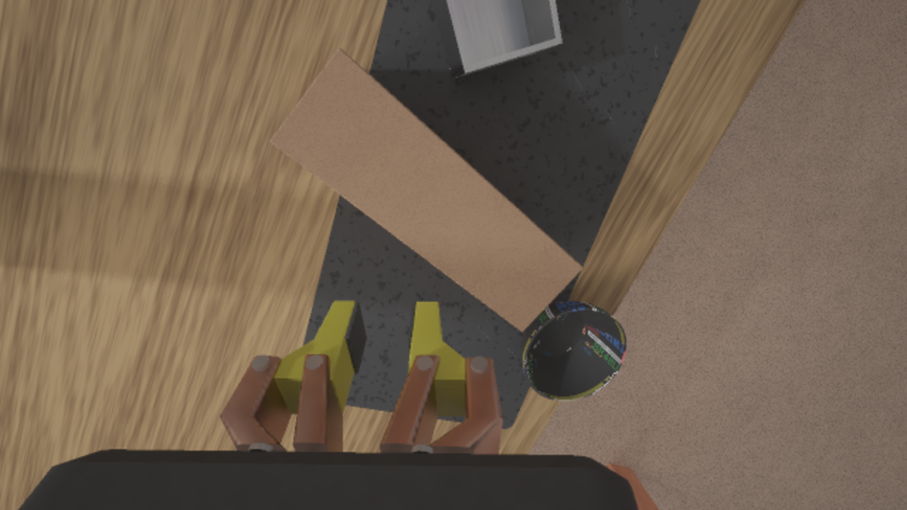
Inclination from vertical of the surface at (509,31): 90°
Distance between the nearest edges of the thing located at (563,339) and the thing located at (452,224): 5.6 cm
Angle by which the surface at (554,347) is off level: 1°
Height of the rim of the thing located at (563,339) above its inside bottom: 4.9 cm
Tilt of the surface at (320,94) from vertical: 90°
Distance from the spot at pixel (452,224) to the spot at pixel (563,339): 24.7 cm
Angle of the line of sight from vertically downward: 22°
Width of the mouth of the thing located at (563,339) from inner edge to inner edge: 10.0 cm
